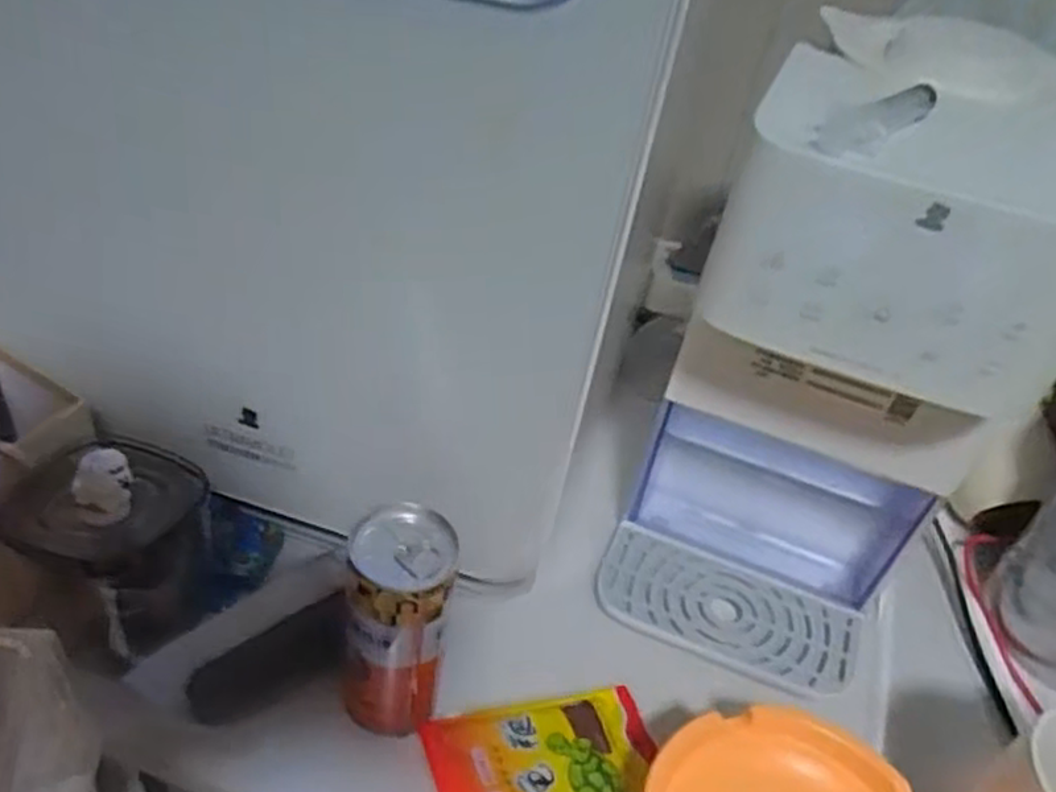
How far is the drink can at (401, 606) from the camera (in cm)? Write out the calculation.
Opposite edges: (404, 503), (397, 736)
Real span: about 11.7 cm
Span in the image = sqrt((404 - 397)^2 + (736 - 503)^2) = 233 px
Focal length: about 880 px
Depth = focal length * real span / span in the image = 880 * 11.7 / 233 = 44.2 cm
